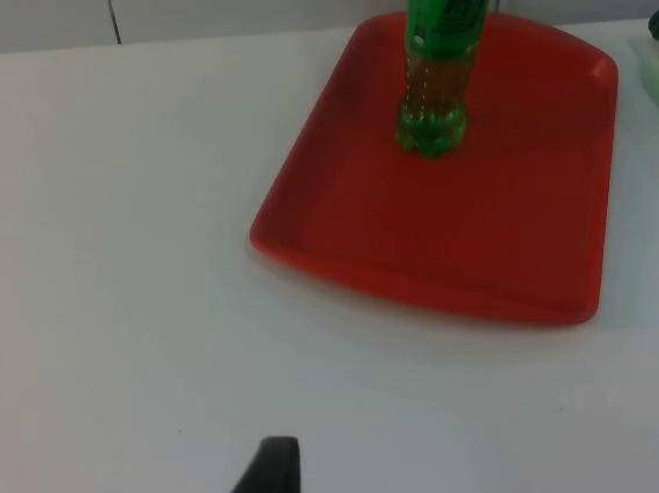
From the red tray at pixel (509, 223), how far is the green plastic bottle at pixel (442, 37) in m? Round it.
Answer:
0.15 m
